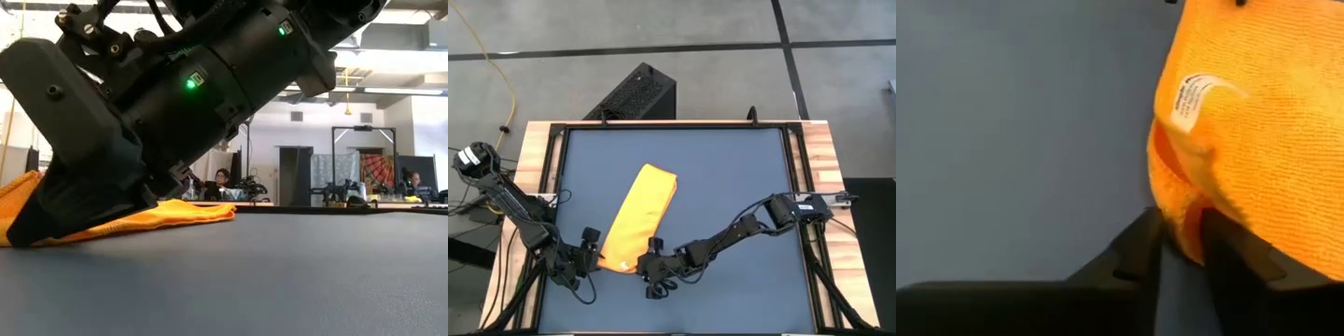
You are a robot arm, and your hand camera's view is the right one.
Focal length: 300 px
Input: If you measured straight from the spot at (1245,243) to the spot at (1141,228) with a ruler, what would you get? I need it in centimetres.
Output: 2.8 cm
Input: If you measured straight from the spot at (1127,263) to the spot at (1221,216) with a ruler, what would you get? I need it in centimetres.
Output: 4.0 cm
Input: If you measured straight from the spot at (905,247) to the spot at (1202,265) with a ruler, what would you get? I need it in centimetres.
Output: 12.2 cm
